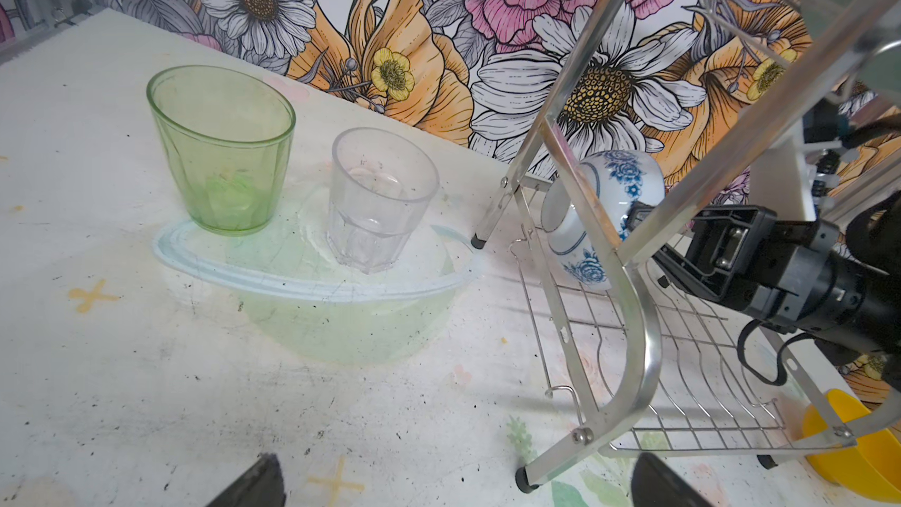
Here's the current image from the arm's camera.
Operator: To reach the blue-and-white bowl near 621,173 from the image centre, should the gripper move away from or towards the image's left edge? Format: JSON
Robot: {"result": "away from"}
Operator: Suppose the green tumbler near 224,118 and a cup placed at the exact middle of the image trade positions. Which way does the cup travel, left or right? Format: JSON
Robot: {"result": "left"}
